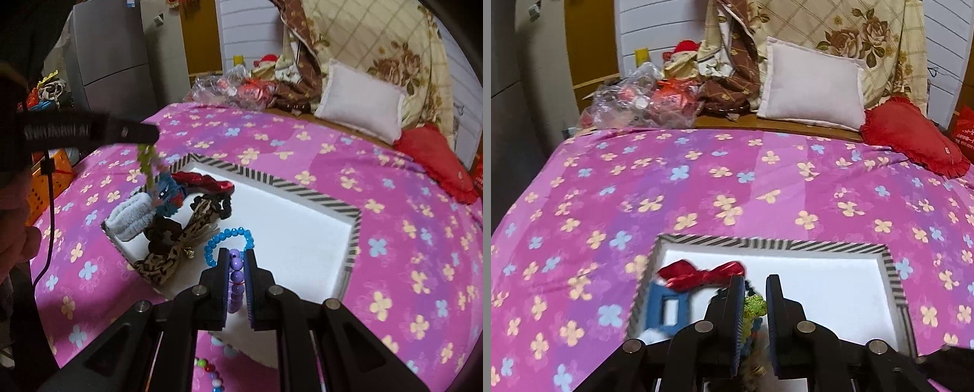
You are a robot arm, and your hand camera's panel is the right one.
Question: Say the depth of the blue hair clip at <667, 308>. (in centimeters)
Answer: It's roughly 25.4 cm from the lens.

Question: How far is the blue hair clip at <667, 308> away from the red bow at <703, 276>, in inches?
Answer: 2.5 in or so.

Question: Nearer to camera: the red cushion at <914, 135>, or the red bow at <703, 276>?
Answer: the red bow

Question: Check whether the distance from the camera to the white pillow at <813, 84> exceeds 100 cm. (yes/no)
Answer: No.

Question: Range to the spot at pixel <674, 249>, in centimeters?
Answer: It's 32.2 cm away.

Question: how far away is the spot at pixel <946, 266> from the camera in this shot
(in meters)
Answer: That's 0.272 m.

